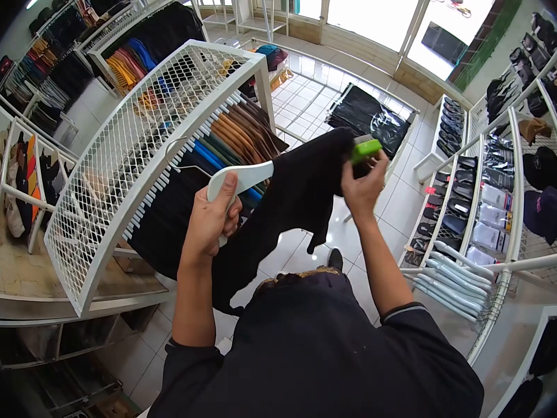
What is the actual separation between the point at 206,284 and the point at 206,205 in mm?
133

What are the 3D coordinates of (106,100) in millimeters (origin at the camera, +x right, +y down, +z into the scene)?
(-2531, -1566, 2049)

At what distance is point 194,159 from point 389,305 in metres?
0.701

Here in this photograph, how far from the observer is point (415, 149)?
1.554 meters

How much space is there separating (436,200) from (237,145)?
125.0 centimetres

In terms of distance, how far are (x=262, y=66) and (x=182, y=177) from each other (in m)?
0.439

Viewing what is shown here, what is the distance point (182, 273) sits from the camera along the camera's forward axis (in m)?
0.298

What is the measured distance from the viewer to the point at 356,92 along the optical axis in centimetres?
103.9

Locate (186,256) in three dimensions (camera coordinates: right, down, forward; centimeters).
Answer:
(-13.8, 7.1, 29.4)

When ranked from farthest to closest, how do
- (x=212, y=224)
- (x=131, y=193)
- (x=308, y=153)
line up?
(x=131, y=193) > (x=308, y=153) > (x=212, y=224)

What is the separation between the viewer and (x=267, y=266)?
4.704 ft

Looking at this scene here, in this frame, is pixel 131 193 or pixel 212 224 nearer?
pixel 212 224

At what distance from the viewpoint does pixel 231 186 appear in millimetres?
297

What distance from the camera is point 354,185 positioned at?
39.9 cm

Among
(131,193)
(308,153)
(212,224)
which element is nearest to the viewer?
(212,224)

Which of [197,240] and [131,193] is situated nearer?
[197,240]

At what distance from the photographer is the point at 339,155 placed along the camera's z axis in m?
0.408

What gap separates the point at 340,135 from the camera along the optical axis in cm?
35.8

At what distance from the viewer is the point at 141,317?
45.31 inches

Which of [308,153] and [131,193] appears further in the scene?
[131,193]

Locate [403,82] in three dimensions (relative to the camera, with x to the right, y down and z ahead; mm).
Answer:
(1345, -1374, 1725)

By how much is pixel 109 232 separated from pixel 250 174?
1.374 feet

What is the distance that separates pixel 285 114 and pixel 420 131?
56.04 inches
